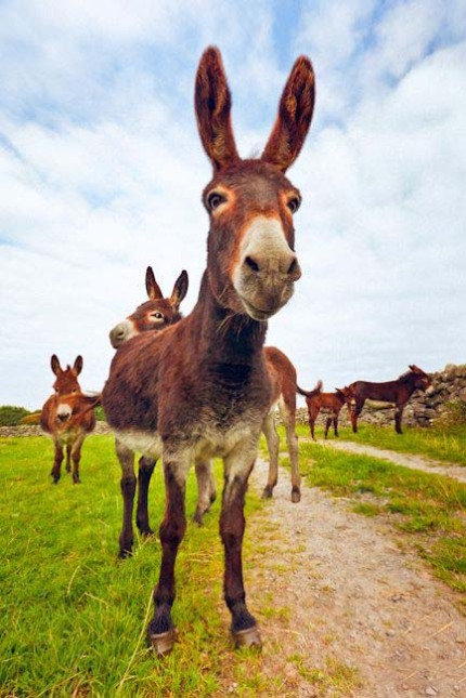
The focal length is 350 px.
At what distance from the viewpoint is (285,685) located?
2.06m

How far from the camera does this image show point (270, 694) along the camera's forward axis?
200cm

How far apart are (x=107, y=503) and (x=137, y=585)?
321cm

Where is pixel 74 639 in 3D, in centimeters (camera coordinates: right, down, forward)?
(-104, 191, 230)

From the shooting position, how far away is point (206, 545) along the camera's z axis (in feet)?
12.8

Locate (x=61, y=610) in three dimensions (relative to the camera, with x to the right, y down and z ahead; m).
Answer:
(-1.34, 2.05, 2.72)

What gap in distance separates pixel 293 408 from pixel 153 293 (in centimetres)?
328

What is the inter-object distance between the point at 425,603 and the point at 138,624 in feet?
7.74

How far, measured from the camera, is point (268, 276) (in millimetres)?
1809

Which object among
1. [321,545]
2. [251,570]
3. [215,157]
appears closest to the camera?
[215,157]

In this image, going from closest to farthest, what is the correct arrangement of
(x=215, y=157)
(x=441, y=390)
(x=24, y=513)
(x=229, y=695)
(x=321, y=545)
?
(x=229, y=695) → (x=215, y=157) → (x=321, y=545) → (x=24, y=513) → (x=441, y=390)

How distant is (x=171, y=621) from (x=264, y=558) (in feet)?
4.95

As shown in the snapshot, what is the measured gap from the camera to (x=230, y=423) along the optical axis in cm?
251

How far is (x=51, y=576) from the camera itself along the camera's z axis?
3.44 metres

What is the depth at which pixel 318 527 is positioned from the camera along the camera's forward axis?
462cm

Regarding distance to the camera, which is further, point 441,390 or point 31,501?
point 441,390

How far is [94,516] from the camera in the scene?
5227 mm

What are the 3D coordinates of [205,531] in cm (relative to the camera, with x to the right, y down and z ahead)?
(-34, 226, 432)

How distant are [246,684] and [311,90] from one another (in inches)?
157

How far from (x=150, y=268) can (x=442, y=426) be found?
10.7 metres

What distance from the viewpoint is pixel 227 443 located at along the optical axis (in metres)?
2.54

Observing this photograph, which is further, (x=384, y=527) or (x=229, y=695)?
(x=384, y=527)

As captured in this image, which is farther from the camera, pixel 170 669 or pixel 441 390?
pixel 441 390
